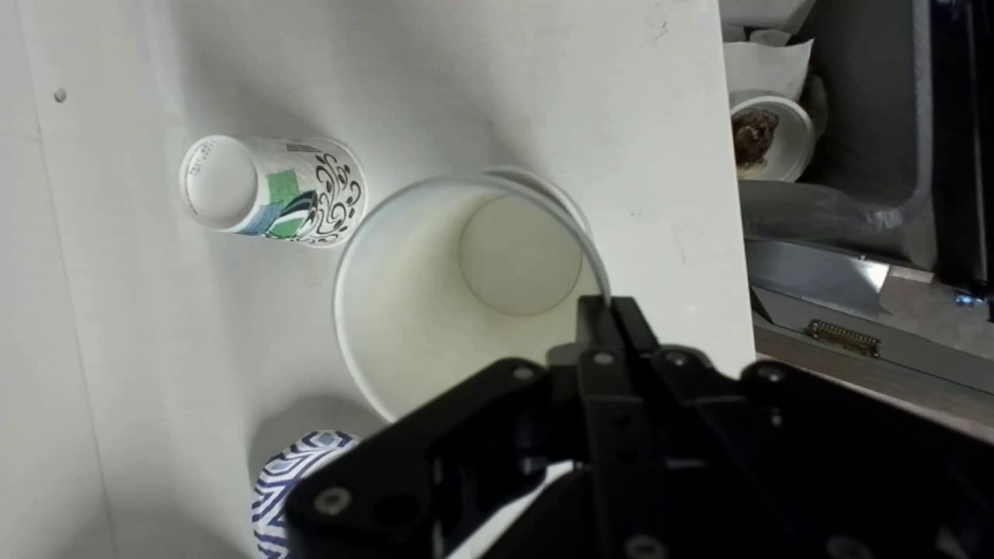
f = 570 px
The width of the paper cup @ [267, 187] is 6 cm.
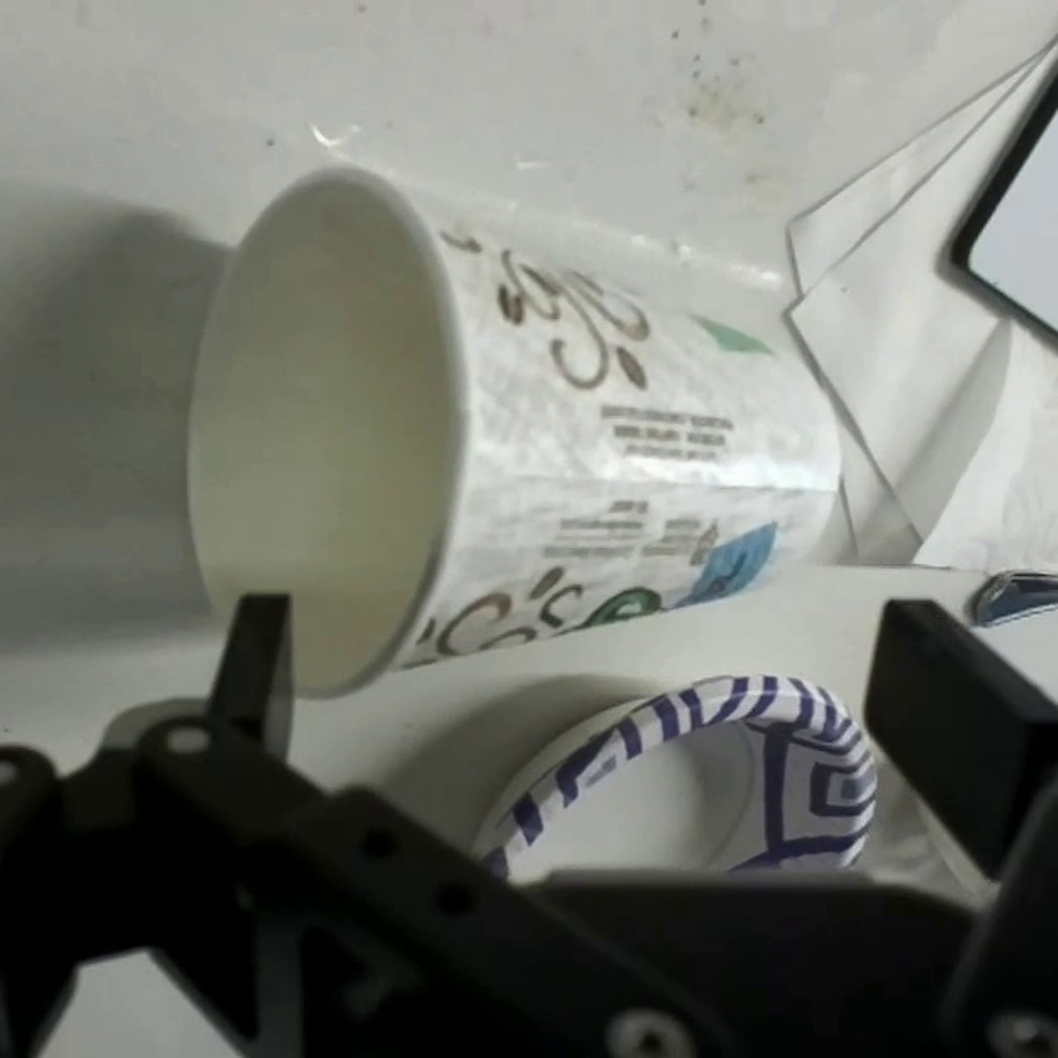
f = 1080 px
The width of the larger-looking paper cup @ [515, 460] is 7 cm.
